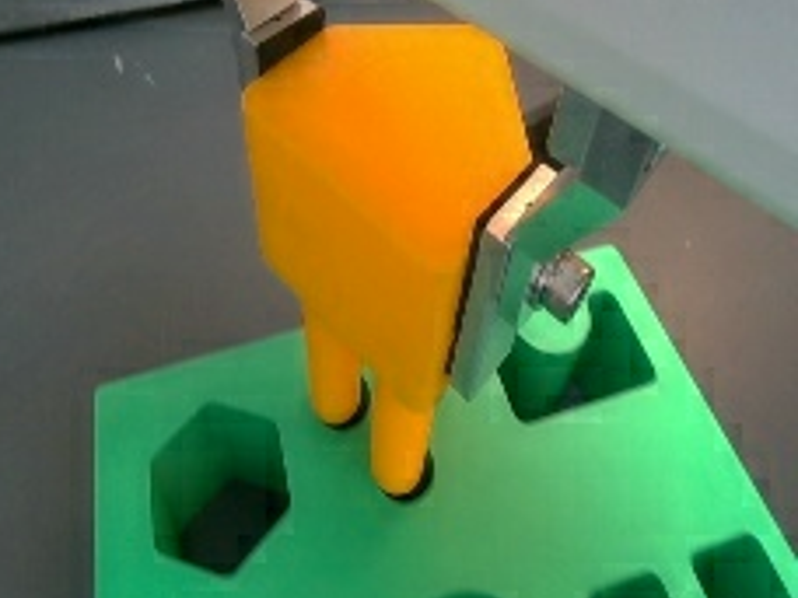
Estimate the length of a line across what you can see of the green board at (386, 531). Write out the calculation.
Physical size ≈ 23.5 cm
Opposite edges: (99, 531), (775, 531)
Apparent size = 775 − 99 = 676 px
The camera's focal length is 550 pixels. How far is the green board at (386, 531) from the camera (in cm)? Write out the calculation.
Depth = focal length × physical size / apparent size = 550 × 23.5 / 676 = 19.1 cm
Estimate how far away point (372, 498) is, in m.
0.196
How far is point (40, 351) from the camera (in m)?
0.286
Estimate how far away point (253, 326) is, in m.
0.292
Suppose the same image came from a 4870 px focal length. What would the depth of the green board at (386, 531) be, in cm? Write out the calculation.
Depth = focal length × physical size / apparent size = 4870 × 23.5 / 676 = 169.3 cm
